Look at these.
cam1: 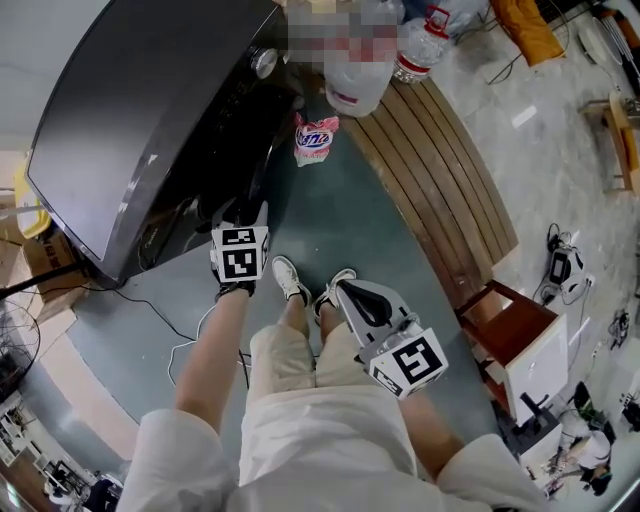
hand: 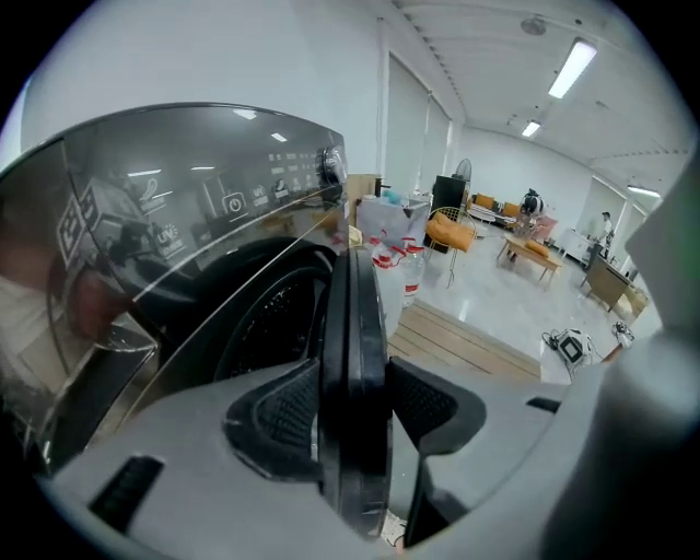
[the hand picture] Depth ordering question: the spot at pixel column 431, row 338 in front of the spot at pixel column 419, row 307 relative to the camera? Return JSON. {"value": true}
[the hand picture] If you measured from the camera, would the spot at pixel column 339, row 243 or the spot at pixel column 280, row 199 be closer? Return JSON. {"value": "spot at pixel column 280, row 199"}
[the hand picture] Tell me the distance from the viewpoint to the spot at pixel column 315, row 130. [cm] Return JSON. {"value_cm": 17.4}
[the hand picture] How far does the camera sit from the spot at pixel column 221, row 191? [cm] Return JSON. {"value_cm": 8.7}
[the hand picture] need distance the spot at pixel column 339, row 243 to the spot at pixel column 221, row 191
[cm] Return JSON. {"value_cm": 25.2}
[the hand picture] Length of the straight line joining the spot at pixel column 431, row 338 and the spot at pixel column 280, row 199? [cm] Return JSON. {"value_cm": 115.4}
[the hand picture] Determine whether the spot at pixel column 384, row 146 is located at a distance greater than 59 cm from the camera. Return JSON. {"value": true}
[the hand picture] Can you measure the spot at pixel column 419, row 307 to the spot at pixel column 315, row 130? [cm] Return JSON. {"value_cm": 137.6}
